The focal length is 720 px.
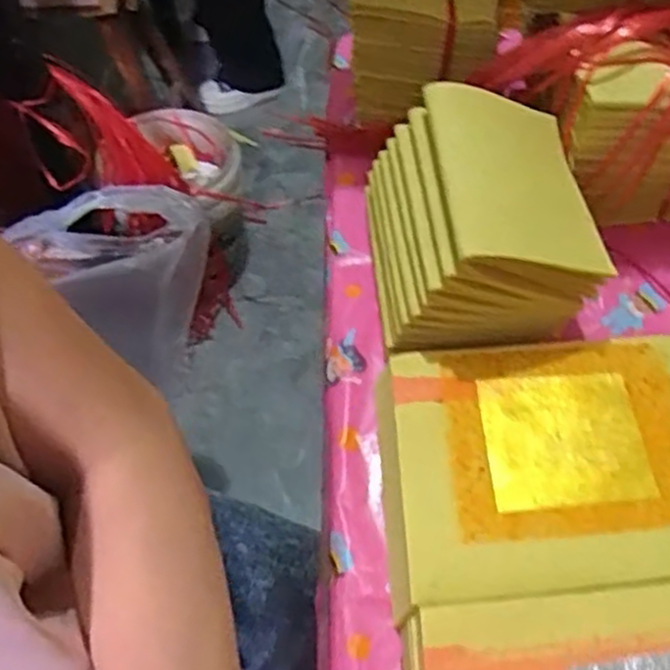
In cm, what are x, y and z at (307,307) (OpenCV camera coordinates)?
(-4.6, -6.1, 146.6)

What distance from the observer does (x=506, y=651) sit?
355mm

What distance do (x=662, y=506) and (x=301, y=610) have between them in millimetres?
322

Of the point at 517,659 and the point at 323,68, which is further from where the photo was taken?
the point at 323,68

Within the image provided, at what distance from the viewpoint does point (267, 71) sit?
6.069 ft

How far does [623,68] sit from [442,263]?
8.74 inches

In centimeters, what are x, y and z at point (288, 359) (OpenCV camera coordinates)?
(-7.9, 4.3, 142.2)

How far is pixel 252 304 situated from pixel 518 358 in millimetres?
1067

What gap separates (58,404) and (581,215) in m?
0.334

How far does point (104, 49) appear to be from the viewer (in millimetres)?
1375

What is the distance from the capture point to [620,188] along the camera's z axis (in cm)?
53.7

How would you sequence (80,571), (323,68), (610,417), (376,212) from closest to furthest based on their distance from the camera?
(80,571) → (610,417) → (376,212) → (323,68)

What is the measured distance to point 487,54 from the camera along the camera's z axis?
21.18 inches

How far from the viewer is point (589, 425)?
1.459ft

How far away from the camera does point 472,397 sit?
45.9 cm

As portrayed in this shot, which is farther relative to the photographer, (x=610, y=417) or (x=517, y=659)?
(x=610, y=417)

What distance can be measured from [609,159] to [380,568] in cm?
33.4

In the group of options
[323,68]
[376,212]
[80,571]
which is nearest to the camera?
[80,571]

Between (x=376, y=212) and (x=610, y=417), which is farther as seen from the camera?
(x=376, y=212)

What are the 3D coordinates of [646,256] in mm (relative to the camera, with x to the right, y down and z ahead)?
(261, -66, 560)

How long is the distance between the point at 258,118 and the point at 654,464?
60.86 inches

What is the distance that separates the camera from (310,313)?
1.459 meters

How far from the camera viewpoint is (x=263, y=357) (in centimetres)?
143.4
